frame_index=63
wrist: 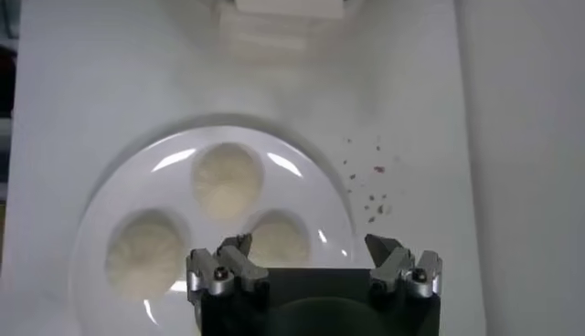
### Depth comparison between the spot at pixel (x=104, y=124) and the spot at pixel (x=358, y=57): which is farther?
the spot at pixel (x=358, y=57)

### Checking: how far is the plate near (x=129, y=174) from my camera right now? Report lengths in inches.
13 inches

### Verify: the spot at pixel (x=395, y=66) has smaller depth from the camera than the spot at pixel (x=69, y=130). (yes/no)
no

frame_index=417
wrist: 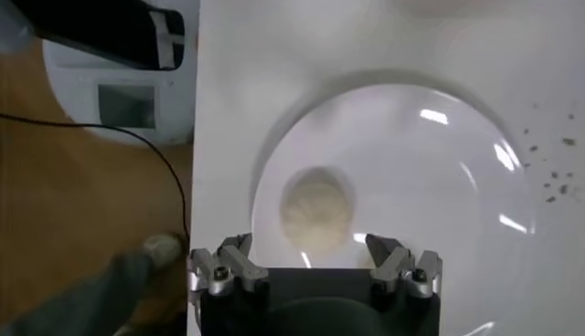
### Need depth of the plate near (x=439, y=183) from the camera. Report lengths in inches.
14 inches

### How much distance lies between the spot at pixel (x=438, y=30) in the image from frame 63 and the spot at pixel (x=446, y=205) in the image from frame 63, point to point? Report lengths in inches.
11 inches

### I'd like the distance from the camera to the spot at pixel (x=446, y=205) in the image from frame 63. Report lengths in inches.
17 inches

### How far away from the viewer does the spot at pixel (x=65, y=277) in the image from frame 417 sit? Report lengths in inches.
47 inches

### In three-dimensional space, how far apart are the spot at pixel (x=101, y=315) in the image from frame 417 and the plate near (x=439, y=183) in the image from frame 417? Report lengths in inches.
36 inches

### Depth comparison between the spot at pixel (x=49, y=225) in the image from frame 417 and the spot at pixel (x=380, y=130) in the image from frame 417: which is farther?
the spot at pixel (x=49, y=225) in the image from frame 417

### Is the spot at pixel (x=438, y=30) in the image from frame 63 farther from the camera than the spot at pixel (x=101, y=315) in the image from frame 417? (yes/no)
no

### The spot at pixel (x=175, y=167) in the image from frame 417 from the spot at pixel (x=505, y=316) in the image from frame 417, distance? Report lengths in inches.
41 inches

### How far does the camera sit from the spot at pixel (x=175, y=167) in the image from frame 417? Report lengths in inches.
44 inches

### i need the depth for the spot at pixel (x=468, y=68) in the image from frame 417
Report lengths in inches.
14 inches

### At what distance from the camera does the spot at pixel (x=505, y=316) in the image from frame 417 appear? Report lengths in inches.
14 inches

